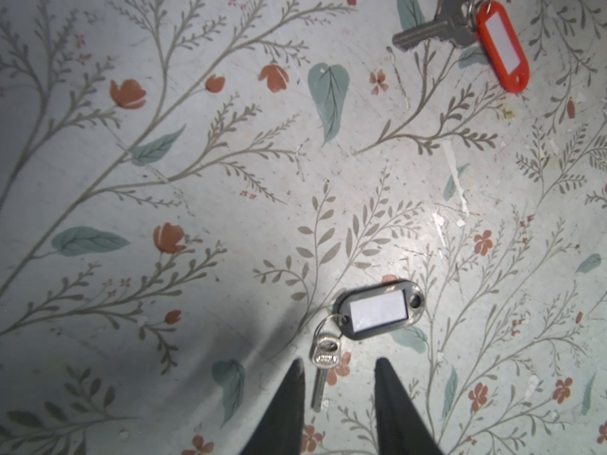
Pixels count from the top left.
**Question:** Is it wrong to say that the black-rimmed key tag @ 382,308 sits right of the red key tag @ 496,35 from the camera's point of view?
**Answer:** yes

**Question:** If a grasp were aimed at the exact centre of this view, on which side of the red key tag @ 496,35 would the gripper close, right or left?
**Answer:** left

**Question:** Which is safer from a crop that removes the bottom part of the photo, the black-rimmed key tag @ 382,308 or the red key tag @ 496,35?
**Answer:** the red key tag

